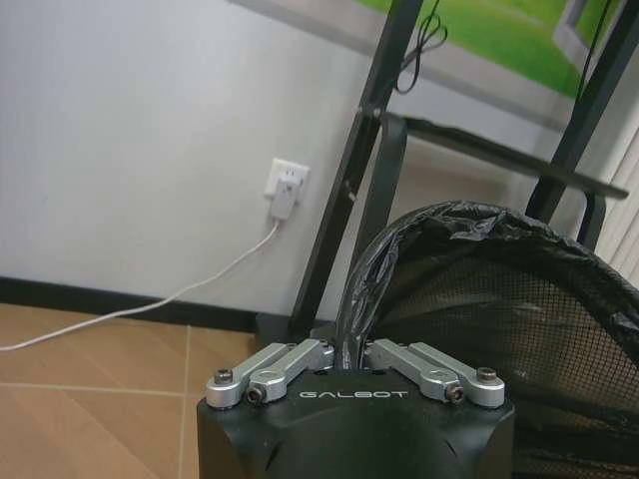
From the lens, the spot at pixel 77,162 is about 29.5in away.
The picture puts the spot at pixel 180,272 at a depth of 34.7in.
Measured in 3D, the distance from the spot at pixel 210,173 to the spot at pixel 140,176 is 5.4in.
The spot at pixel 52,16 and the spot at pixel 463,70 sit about 31.7in from each other.
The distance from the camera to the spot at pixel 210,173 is 32.2in.
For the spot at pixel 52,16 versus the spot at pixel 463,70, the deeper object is the spot at pixel 463,70.
